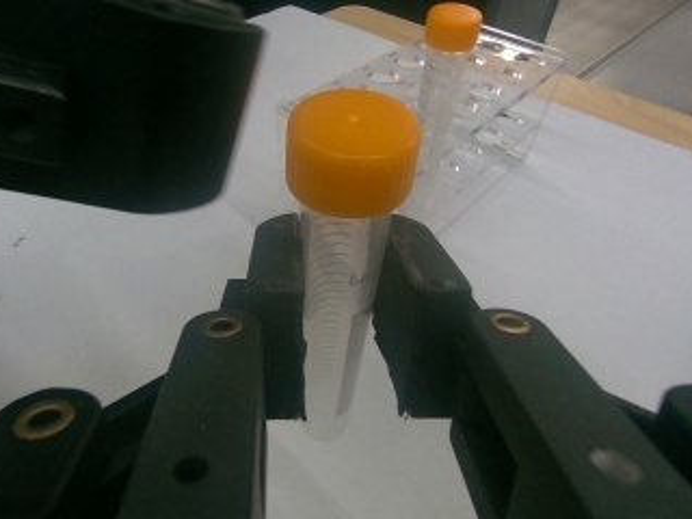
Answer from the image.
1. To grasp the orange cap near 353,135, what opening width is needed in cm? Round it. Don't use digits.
Two centimetres
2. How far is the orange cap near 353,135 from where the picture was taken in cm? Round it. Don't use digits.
Six centimetres
